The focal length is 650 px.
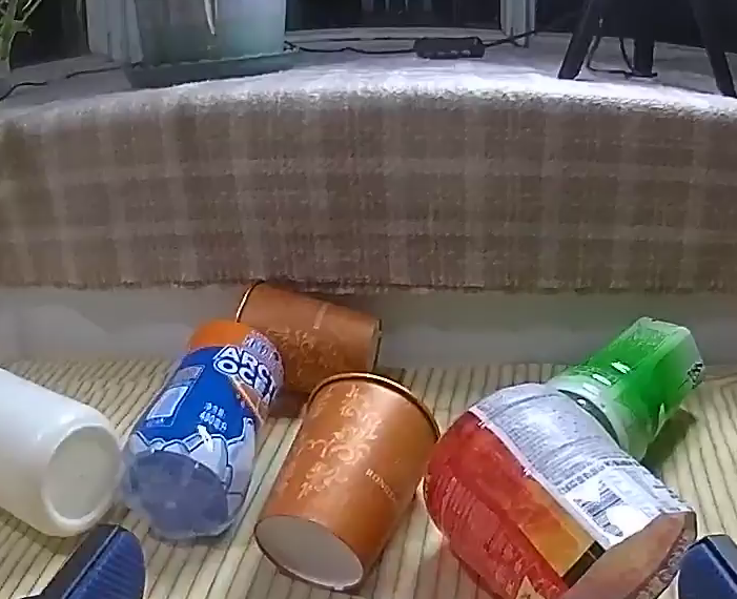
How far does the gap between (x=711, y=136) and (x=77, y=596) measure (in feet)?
1.334

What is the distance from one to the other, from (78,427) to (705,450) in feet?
1.136

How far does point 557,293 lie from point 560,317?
0.062 feet

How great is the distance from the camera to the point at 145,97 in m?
0.410

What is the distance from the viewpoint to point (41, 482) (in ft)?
0.899

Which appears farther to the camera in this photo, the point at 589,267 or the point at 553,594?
the point at 589,267

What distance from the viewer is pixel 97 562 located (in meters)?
0.091

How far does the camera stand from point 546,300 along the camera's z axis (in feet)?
1.388

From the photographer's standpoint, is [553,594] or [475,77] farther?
[475,77]

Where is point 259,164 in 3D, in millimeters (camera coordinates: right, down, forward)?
(-70, -86, 403)

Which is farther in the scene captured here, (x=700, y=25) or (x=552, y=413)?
(x=700, y=25)

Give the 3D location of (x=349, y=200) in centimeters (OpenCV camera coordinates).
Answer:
(-1.2, -6.3, 40.6)

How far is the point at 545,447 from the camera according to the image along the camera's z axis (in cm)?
24.2

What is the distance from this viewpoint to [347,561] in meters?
0.259

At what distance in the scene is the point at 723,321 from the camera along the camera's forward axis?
41.3 centimetres

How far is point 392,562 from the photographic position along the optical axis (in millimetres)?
291

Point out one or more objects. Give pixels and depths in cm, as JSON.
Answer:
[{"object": "red-labelled bottle", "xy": [559, 516], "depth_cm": 21.9}, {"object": "white cup", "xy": [34, 450], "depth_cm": 27.9}, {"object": "orange patterned cup", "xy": [346, 474], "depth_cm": 27.2}, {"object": "blue-labelled bottle", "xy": [202, 442], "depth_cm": 28.8}]

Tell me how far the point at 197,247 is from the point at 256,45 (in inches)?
7.13
